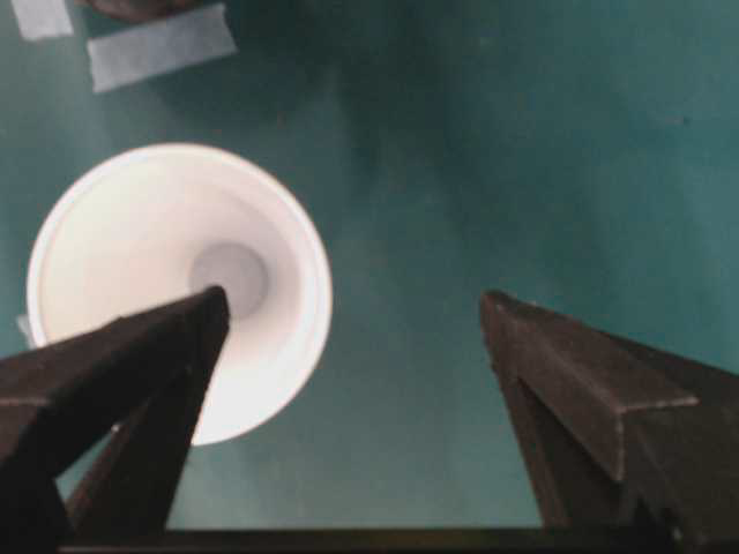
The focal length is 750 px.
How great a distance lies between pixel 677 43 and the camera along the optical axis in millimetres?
279

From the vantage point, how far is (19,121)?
26.9 centimetres

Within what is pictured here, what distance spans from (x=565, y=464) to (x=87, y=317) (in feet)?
0.496

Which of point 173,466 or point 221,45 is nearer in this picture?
point 173,466

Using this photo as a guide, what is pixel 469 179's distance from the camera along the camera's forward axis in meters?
0.278

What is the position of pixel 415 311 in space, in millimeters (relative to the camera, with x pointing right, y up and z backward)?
(19, -9, -279)

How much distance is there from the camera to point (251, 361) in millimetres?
258

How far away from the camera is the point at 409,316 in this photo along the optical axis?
0.279 m

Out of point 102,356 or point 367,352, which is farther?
point 367,352

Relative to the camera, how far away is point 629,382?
0.308 feet

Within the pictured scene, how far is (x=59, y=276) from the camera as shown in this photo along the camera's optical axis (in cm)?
20.8

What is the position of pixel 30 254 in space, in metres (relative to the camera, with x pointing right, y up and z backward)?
(-0.121, 0.012, -0.271)

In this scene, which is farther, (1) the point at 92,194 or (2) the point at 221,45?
(2) the point at 221,45

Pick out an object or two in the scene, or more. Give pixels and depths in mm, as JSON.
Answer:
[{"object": "cup", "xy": [173, 278], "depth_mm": 268}]

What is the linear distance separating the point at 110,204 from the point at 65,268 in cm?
2.2

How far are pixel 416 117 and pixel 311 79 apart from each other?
4.1cm

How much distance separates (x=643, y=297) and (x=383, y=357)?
101 mm

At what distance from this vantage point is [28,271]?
27.2 centimetres
